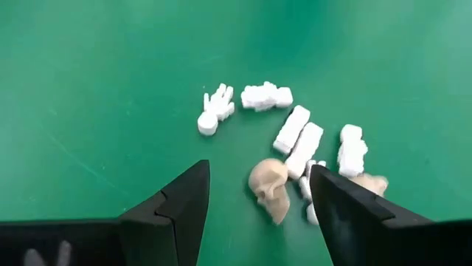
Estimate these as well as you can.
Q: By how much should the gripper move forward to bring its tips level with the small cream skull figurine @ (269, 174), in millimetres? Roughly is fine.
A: Around 21 mm
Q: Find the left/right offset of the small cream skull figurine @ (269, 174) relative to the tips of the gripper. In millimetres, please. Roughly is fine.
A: Right by 7 mm
